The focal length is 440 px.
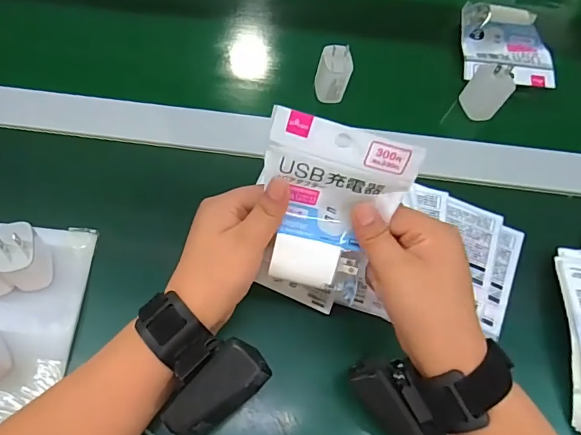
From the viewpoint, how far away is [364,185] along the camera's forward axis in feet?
0.982

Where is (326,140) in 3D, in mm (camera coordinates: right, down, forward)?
(21, -50, 288)

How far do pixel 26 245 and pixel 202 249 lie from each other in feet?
0.449

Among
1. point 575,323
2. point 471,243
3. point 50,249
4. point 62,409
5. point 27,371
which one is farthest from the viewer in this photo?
point 471,243

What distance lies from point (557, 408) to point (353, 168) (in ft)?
0.862

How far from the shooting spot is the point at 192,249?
30.9 cm

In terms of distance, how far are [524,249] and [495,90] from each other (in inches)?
6.93

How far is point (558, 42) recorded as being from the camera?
1329 millimetres

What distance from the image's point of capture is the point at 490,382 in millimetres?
298

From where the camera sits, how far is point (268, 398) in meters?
0.350

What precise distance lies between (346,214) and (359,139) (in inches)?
2.38

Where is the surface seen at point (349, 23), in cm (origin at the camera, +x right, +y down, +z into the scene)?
(8.9, -30.7, 71.4)

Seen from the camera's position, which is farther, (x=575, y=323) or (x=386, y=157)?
(x=575, y=323)

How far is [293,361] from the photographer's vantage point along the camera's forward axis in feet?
1.244

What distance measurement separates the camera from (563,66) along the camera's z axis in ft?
4.400

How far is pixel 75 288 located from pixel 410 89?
0.567 m

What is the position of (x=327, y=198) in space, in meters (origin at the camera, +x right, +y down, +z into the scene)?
(0.024, -0.013, 0.320)

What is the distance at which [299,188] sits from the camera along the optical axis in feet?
1.016

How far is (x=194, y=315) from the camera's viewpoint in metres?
0.288

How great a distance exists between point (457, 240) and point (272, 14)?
0.580 m

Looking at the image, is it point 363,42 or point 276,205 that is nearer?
point 276,205

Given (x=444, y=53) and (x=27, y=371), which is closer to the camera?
(x=27, y=371)

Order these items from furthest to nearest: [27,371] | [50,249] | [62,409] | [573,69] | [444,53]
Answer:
[573,69]
[444,53]
[50,249]
[27,371]
[62,409]
